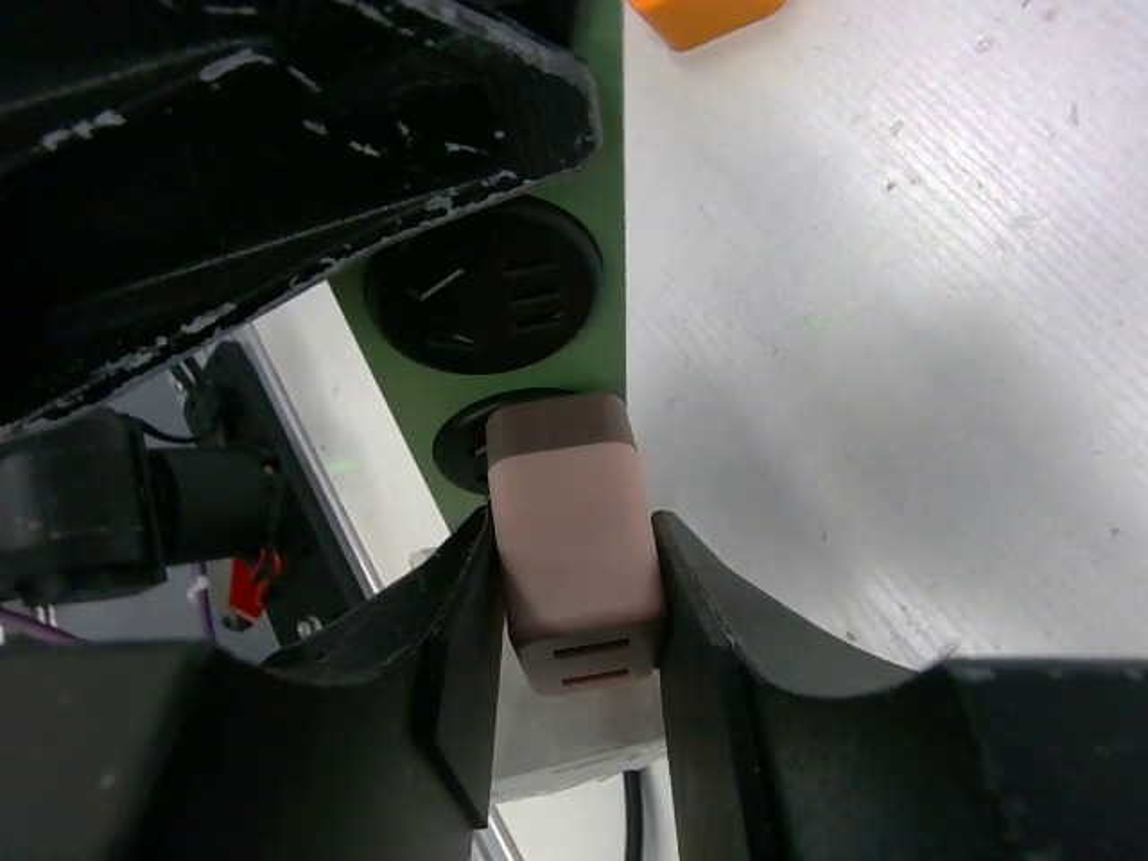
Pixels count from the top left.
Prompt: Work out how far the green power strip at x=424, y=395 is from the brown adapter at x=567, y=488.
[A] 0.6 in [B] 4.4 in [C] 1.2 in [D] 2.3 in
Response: [C] 1.2 in

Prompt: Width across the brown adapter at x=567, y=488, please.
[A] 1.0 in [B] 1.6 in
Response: [A] 1.0 in

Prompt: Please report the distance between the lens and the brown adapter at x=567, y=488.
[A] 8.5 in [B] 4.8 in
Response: [B] 4.8 in

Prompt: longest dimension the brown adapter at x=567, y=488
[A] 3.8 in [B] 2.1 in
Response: [B] 2.1 in

